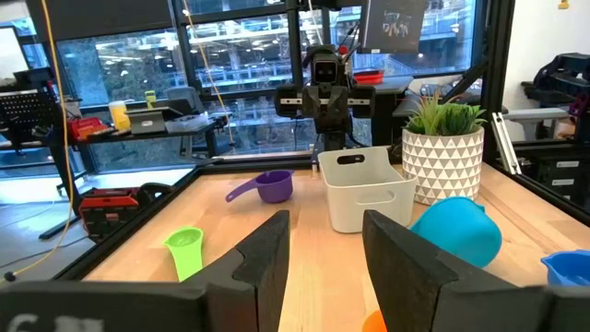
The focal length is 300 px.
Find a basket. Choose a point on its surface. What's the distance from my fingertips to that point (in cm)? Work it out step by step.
Where the fingertips would meet: pixel (325, 221), depth ≈ 11.0 cm
Basket: pixel (367, 187), depth ≈ 42.5 cm
Ahead = object depth − fingertip depth = 42.5 − 11.0 = 31.5 cm
Right of the fingertips ≈ 8.9 cm
Down from the fingertips ≈ 0.7 cm
Total distance = √(ahead² + right² + down²) = √(31.5² + 8.9² + 0.7²) = 32.7 cm
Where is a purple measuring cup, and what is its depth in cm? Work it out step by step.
Pixel: (273, 183)
Opposite edges: (239, 187), (291, 187)
Apparent span = 291 − 239 = 52 px
Actual span ≈ 10.3 cm
Depth = focal length × actual span / apparent span = 300 × 10.3 / 52 = 59.4 cm
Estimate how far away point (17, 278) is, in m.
1.989
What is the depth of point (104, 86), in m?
3.358
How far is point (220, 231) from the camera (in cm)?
51.0
